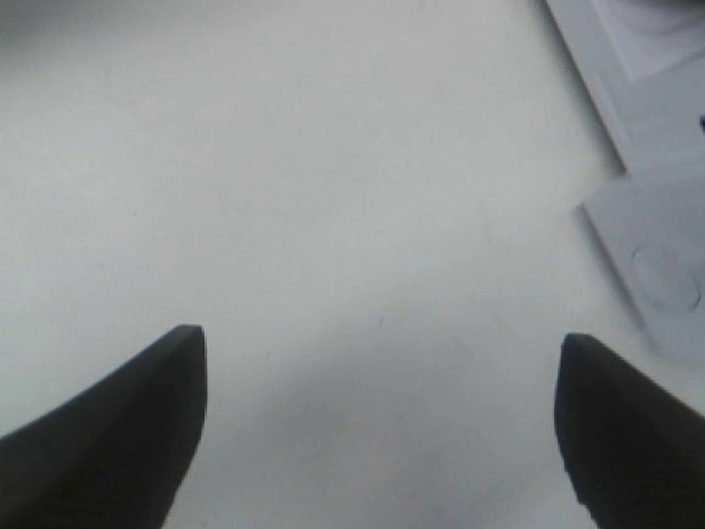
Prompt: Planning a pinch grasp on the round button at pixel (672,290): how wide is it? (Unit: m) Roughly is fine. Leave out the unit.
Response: 0.04

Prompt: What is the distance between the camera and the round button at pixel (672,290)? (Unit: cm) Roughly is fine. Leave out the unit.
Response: 29

